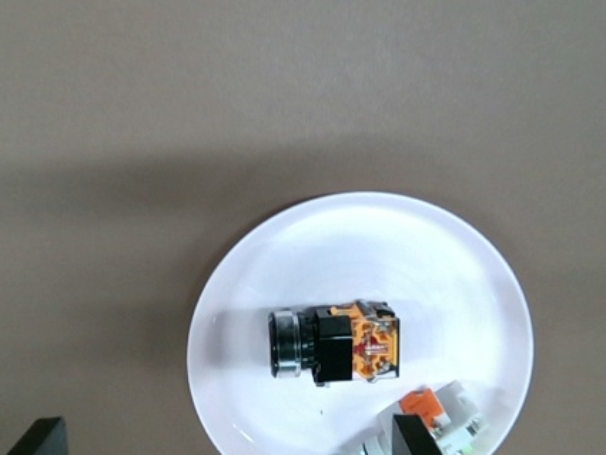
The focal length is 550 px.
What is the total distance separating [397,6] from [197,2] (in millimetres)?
101

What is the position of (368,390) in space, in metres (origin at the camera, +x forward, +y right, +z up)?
(0.321, 0.037, -0.094)

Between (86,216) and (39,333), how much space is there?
0.07 metres

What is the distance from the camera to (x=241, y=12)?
0.909 feet

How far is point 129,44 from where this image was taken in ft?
0.91

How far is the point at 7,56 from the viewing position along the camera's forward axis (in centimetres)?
27.3

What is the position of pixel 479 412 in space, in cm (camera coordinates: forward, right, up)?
(30.2, 9.4, -9.9)

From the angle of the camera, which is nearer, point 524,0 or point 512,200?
point 524,0

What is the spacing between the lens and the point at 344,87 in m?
0.29

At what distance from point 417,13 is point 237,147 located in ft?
0.38

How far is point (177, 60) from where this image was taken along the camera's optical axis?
280mm

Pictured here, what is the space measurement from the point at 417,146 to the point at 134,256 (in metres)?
0.16

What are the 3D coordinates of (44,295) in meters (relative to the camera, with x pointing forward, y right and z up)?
(0.299, -0.145, -0.038)

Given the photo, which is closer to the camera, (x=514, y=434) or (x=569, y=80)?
(x=569, y=80)

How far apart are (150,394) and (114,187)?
0.12 meters

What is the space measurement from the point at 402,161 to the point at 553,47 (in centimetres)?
9.6

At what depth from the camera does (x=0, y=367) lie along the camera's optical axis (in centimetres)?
30.5

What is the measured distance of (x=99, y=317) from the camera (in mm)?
304

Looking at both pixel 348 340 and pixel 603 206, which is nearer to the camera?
pixel 348 340

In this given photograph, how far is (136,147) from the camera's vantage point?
287 millimetres

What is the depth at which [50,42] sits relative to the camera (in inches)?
10.75

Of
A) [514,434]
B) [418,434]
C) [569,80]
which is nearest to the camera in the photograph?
[418,434]

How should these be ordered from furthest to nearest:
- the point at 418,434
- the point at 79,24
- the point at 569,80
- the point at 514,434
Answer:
the point at 514,434
the point at 569,80
the point at 79,24
the point at 418,434
